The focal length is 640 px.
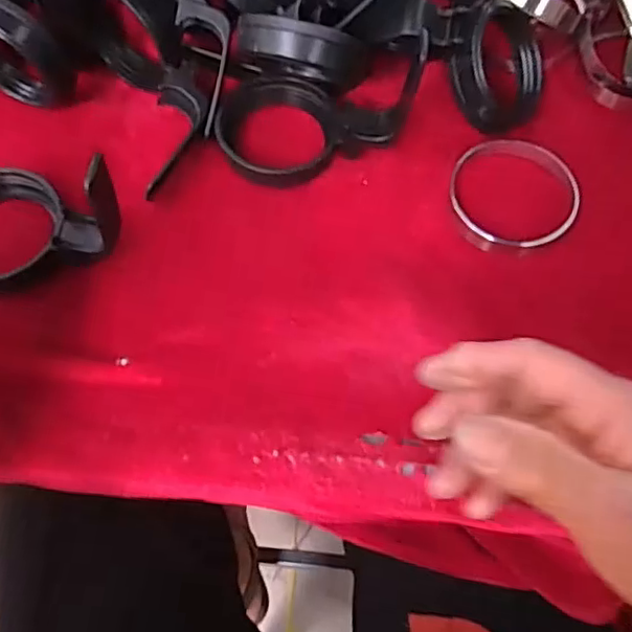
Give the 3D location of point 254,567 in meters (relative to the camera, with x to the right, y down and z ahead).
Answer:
(-0.071, 0.293, 0.742)

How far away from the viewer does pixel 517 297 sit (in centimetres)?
34.7

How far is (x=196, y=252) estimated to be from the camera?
1.143 ft

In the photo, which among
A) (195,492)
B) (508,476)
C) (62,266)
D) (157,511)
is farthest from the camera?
(157,511)

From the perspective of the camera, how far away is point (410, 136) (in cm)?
38.2

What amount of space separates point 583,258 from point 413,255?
0.310 feet

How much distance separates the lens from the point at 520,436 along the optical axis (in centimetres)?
21.4

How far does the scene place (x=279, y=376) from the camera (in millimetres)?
323

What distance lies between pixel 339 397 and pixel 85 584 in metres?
0.185

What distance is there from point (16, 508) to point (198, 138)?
239mm

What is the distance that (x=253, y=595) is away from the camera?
0.723 meters

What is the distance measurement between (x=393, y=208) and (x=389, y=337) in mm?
79

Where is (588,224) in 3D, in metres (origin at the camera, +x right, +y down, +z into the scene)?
(0.155, -0.052, 0.362)

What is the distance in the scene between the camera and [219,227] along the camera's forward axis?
1.161ft

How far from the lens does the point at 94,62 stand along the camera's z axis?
0.393m

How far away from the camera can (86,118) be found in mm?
388

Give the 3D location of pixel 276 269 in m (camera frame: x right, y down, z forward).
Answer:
(-0.021, -0.026, 0.349)

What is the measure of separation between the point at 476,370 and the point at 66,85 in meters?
0.301

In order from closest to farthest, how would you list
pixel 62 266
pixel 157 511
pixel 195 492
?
pixel 195 492 < pixel 62 266 < pixel 157 511

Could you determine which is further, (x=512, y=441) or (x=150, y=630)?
(x=150, y=630)

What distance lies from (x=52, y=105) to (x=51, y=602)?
28.8 centimetres

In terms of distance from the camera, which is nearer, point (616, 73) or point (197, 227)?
point (197, 227)
